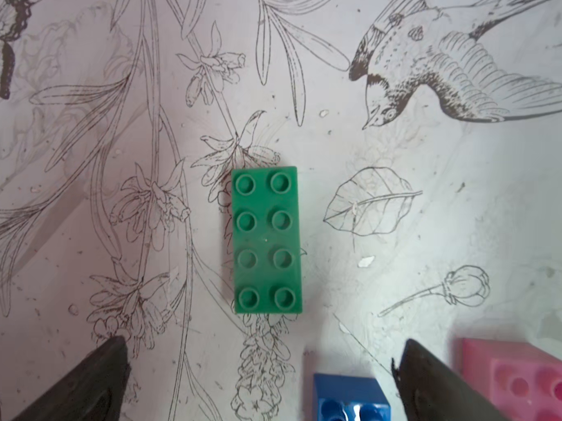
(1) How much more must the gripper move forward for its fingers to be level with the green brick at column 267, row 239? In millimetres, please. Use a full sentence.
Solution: The remaining forward travel before the fingers are even with the green brick at column 267, row 239 is 43 millimetres.
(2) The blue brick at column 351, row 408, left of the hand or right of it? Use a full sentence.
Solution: For alignment with the blue brick at column 351, row 408, the direction of travel is right.
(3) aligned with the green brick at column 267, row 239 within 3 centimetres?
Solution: Yes.
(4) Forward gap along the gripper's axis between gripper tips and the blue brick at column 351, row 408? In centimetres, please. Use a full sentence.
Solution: Projected onto the approach axis, the distance from the fingertips to the blue brick at column 351, row 408 comes to 0.6 centimetres.
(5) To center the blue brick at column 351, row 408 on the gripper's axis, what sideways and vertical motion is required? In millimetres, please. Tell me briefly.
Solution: It's 38 millimetres to the right and 44 millimetres down.
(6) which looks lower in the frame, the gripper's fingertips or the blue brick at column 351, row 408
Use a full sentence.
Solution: The blue brick at column 351, row 408 is lower in the frame.
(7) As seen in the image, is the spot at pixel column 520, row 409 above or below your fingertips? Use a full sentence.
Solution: The spot at pixel column 520, row 409 appears below the fingertips in the image.
